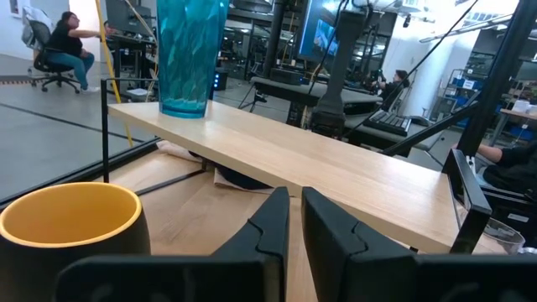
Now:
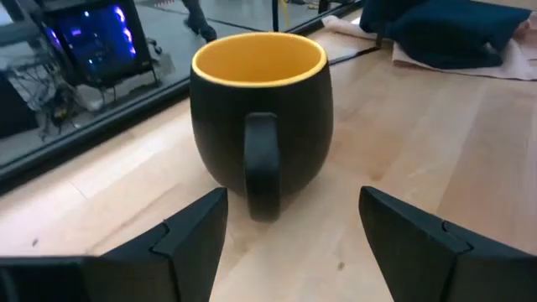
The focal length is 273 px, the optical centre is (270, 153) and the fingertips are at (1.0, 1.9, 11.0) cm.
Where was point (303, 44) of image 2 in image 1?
[119, 193]
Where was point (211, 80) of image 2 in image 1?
[20, 243]
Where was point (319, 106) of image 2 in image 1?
[135, 249]
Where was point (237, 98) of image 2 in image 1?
[49, 257]
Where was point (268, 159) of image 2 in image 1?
out of view
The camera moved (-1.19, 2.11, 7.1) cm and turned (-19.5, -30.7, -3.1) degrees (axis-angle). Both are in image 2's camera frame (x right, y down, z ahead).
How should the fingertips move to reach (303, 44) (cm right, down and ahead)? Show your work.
In image 1: (119, 193)
Lens distortion: small
Without the rotation = (119, 193) rotated by (19.5, 30.7, 3.1) degrees = (279, 94)
Disparity in y = 94 - 44 = 50 px
Pixels from centre = 94 - 153 = -59 px
Depth = (focal length · move down - pixels from centre · move ahead) / disparity = (273 · 2.11 - (-59) · 7.1) / 50 = (576.03 - (-418.9)) / 50 = 994.93 / 50 = 19.9 cm
Right of the camera = (x - centre x) · depth / focal length = (303 - 270) · 19.9 / 273 = 2.4 cm
Down from the camera = (y - centre y) · depth / focal length = (44 - 153) · 19.9 / 273 = -7.9 cm
Offset = (right, down, depth) - fingertips = (2.4, -7.9, 19.9) - (1.0, 1.9, 11.0) = (1.4, -9.8, 8.9) cm
Between the fingers? no
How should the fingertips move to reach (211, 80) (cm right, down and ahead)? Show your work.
In image 1: (20, 243)
Lens distortion: small
Without the rotation = (20, 243) rotated by (19.5, 30.7, 3.1) degrees = (217, 129)
Disparity in y = 129 - 80 = 49 px
Pixels from centre = 129 - 153 = -24 px
Depth = (focal length · move down - pixels from centre · move ahead) / disparity = (273 · 2.11 - (-24) · 7.1) / 49 = (576.03 - (-170.4)) / 49 = 746.43 / 49 = 15.2 cm
Right of the camera = (x - centre x) · depth / focal length = (211 - 270) · 15.2 / 273 = -3.3 cm
Down from the camera = (y - centre y) · depth / focal length = (80 - 153) · 15.2 / 273 = -4.1 cm
Offset = (right, down, depth) - fingertips = (-3.3, -4.1, 15.2) - (1.0, 1.9, 11.0) = (-4.3, -6.0, 4.2) cm
Between the fingers? no
